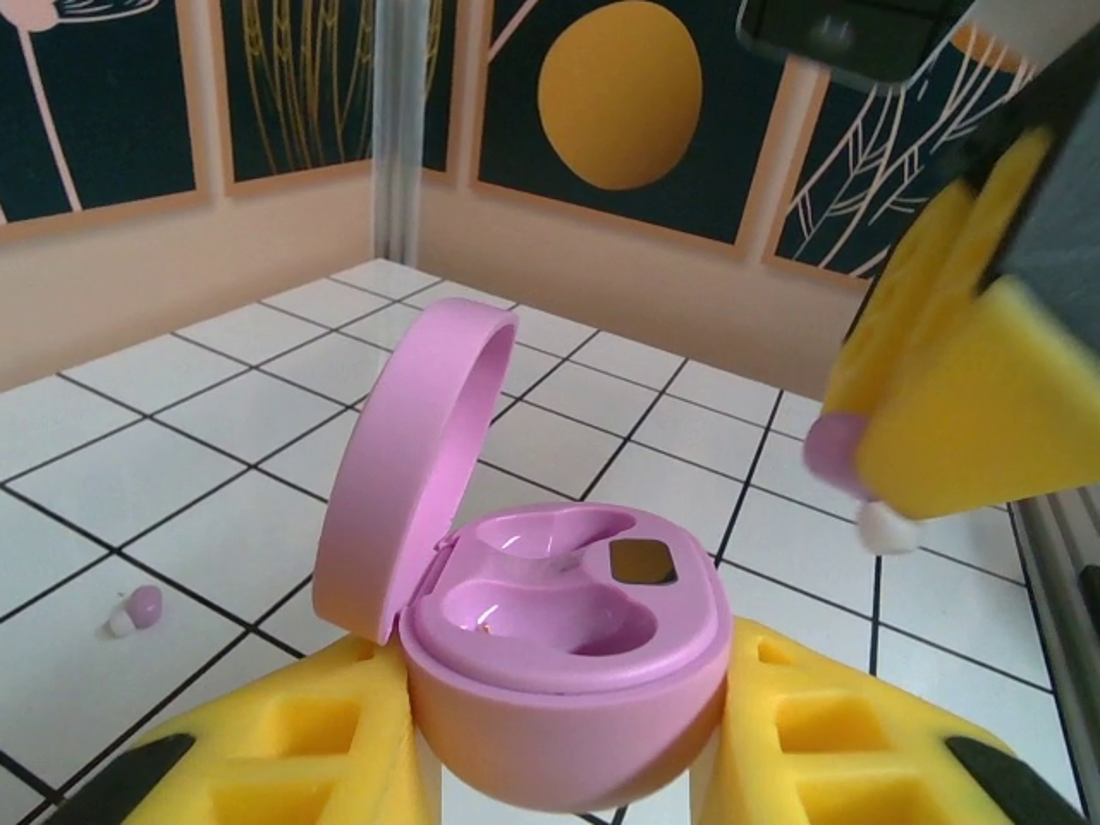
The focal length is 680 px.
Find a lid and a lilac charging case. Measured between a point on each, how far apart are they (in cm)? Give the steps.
Lid: at (415, 447), depth ~ 6.4 cm
Lilac charging case: at (568, 628), depth ~ 8.3 cm
Gap across the image ~ 2.7 cm
Depth gap = 8.3 - 6.4 = 1.9 cm
Total distance = sqrt(gap across the image**2 + depth gap**2) = sqrt(2.7**2 + 1.9**2) = 3.3 cm
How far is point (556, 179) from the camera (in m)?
0.759
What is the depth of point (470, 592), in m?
0.084
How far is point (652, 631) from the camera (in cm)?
7.5
